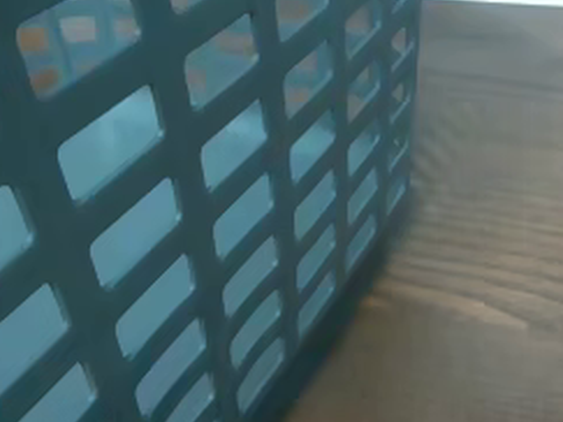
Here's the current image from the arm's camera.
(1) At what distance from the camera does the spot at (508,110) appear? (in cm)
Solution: about 45.2 centimetres
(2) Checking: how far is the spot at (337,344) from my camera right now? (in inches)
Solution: about 12.7 inches
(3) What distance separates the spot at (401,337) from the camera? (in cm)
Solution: about 31.8 centimetres
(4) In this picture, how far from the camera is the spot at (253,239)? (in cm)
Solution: about 21.4 centimetres
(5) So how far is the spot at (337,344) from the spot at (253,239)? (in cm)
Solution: about 12.4 centimetres
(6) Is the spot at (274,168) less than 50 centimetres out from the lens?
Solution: yes
